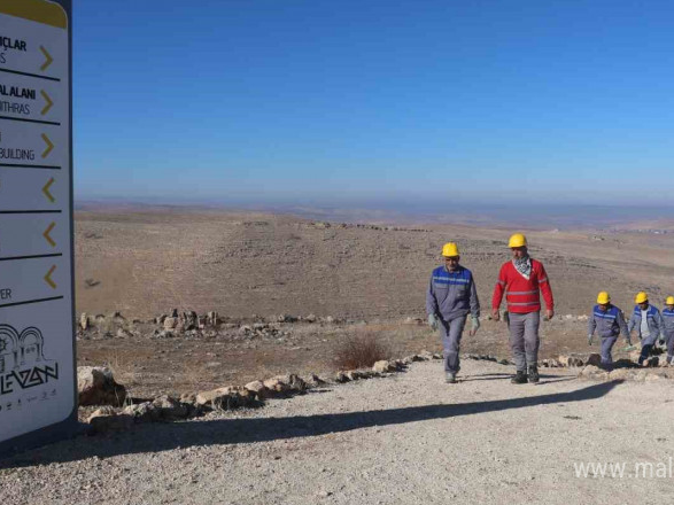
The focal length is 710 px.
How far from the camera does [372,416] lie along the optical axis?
24.1 ft

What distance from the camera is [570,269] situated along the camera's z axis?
34.9 m

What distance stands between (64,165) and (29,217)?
20.6 inches

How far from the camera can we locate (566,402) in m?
8.06

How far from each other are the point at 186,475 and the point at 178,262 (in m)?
26.5

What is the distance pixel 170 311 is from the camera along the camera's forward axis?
23.0 m

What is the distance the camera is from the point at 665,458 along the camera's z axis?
5768 millimetres

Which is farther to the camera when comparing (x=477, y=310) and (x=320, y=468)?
(x=477, y=310)

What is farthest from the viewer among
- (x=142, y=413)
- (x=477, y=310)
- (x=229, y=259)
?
(x=229, y=259)

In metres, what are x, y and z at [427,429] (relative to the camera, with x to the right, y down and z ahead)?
(0.87, 1.70, 6.72)

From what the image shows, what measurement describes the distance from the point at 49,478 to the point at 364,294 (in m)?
22.1

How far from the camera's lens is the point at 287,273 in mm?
30034

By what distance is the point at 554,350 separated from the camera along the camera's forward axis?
1712 centimetres

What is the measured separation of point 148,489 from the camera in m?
5.03

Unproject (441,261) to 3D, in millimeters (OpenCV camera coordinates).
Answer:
(5038, 416, 33743)

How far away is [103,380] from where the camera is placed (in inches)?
332

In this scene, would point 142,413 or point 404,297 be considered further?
point 404,297

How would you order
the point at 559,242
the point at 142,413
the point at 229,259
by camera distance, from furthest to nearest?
the point at 559,242, the point at 229,259, the point at 142,413

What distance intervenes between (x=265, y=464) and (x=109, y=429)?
1.58 meters

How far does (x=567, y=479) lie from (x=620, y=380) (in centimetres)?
470

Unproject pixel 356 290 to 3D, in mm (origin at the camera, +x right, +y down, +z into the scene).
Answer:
(777, 1507, 27624)

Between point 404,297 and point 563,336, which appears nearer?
point 563,336

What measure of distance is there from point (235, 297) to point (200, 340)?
345 inches
